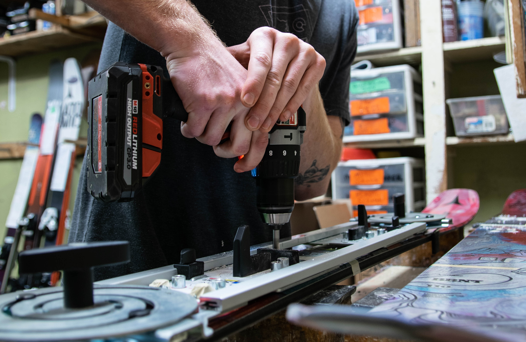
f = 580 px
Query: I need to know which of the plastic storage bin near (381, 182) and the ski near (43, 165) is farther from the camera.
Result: The ski.
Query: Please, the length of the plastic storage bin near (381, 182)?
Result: Approximately 0.40 m.
